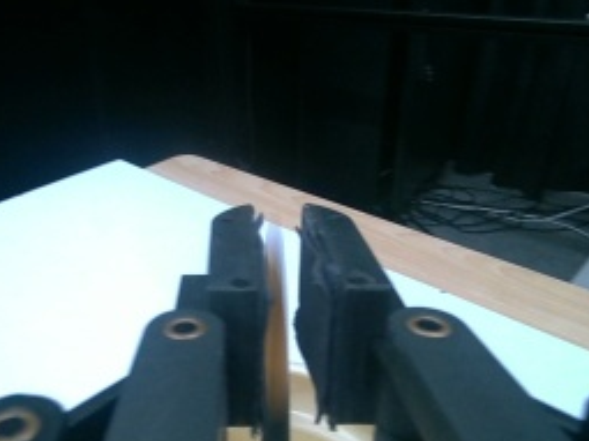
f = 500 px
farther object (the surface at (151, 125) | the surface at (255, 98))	The surface at (255, 98).
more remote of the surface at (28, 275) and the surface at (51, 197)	The surface at (51, 197).
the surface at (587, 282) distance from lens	1.54 m.
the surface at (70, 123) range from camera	1.05 m.
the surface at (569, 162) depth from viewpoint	1.97 m.
